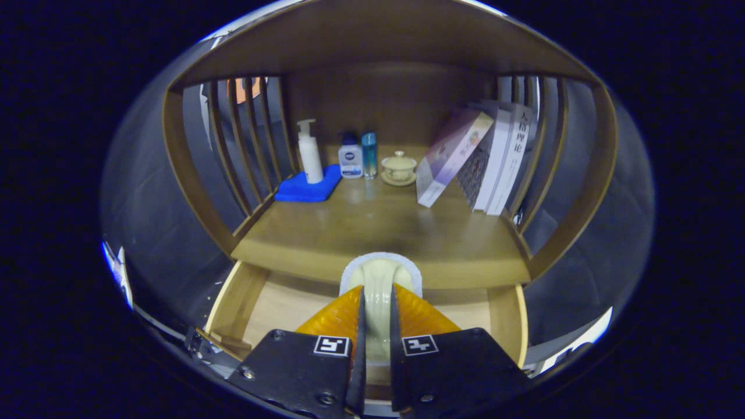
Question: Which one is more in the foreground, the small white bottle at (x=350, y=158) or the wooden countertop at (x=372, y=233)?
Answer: the wooden countertop

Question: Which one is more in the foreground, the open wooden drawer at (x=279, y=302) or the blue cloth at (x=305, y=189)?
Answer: the open wooden drawer

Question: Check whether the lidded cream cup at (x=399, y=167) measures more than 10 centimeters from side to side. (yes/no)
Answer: no

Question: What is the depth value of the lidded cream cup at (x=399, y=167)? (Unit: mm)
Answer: approx. 397 millimeters

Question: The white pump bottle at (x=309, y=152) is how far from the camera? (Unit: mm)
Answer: approx. 396 millimeters

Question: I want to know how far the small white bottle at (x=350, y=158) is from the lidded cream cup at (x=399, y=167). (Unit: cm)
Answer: approx. 12.8 centimeters

